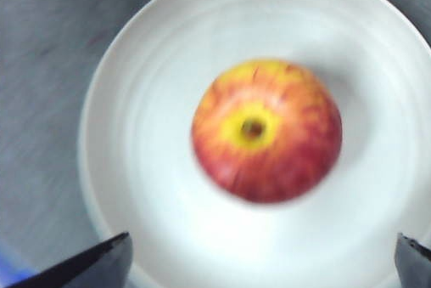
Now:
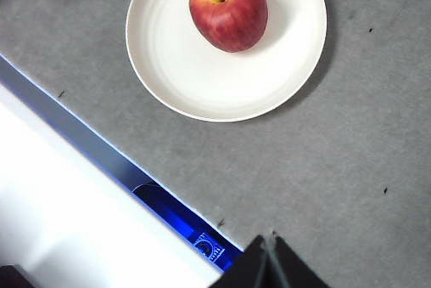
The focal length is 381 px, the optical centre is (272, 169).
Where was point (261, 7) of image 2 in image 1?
[335, 153]
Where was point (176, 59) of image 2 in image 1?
[172, 190]
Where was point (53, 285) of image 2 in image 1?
out of view
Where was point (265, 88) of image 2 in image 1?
[325, 257]
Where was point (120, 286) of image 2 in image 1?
out of view
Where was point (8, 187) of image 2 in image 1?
out of view
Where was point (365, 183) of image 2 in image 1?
out of view
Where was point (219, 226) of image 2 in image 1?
out of view
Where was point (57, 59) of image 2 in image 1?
out of view
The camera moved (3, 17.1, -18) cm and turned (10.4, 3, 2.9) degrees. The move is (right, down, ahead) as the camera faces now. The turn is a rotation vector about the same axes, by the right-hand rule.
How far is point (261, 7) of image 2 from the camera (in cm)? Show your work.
In image 1: (335, 153)
Lens distortion: small
With the camera's turn undone = (335, 153) rotated by (-10.4, -3, -2.9) degrees = (316, 220)
Disparity in y = 220 - 7 = 213 px
Pixels from centre = 220 - 169 = 51 px
Depth = (focal length * move down - pixels from centre * move ahead) / disparity = (381 * 17.1 - 51 * (-18)) / 213 = (6515.1 - (-918)) / 213 = 7433.1 / 213 = 34.9 cm
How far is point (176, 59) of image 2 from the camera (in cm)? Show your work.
In image 1: (172, 190)
Lens distortion: small
With the camera's turn undone = (172, 190) rotated by (-10.4, -3, -2.9) degrees = (150, 268)
Disparity in y = 268 - 59 = 209 px
Pixels from centre = 268 - 169 = 99 px
Depth = (focal length * move down - pixels from centre * move ahead) / disparity = (381 * 17.1 - 99 * (-18)) / 209 = (6515.1 - (-1782)) / 209 = 8297.1 / 209 = 39.7 cm
